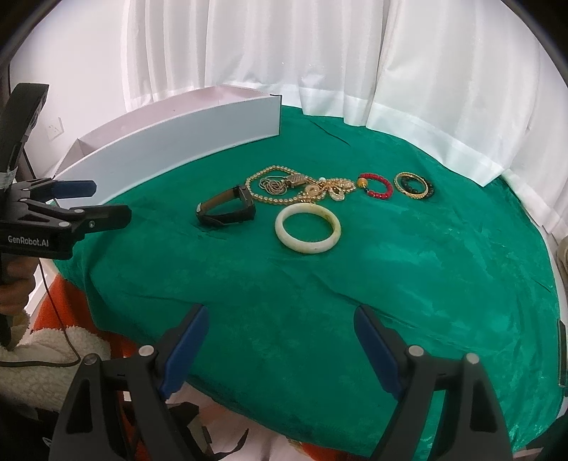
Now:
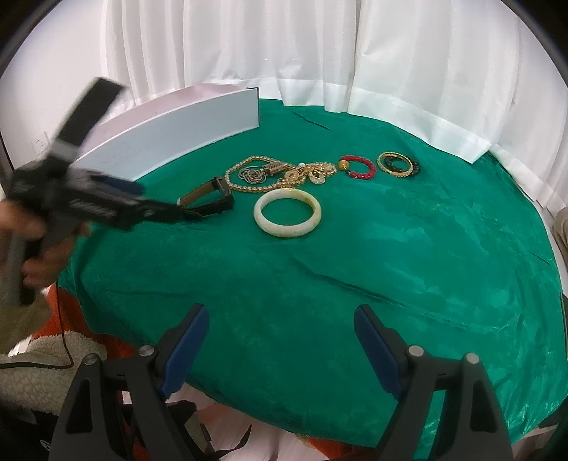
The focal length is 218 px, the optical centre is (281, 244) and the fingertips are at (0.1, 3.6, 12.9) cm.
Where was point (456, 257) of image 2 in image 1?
[464, 282]
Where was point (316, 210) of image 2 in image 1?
[336, 227]
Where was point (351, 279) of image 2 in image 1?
[367, 299]
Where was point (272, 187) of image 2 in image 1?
[293, 200]
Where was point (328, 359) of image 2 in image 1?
[342, 375]
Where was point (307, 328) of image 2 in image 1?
[324, 344]
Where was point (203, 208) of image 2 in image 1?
[225, 217]
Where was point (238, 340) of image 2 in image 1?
[257, 352]
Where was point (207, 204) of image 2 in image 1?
[229, 212]
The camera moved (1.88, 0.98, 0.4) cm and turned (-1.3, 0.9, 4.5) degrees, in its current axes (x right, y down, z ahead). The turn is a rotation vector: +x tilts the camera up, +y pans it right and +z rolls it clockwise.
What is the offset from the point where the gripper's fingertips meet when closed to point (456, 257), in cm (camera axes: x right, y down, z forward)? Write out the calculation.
In image 1: (464, 282)
Lens distortion: too large to triangulate
Estimated depth ≈ 20.9 cm
Right of the camera ≈ 22.2 cm
Down from the camera ≈ 1.7 cm
From the fingertips = (right, down, depth) - fingertips = (22.2, 1.7, 20.9) - (0.1, 3.6, 12.9) = (22.1, -1.9, 8.0) cm
Would the fingertips close on that exact spot? no
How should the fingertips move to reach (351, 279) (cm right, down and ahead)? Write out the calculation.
In image 1: (367, 299)
Lens distortion: too large to triangulate
Estimated depth ≈ 19.7 cm
Right of the camera ≈ 6.6 cm
Down from the camera ≈ 3.3 cm
From the fingertips = (right, down, depth) - fingertips = (6.6, 3.3, 19.7) - (0.1, 3.6, 12.9) = (6.5, -0.3, 6.8) cm
Would the fingertips close on that exact spot? no
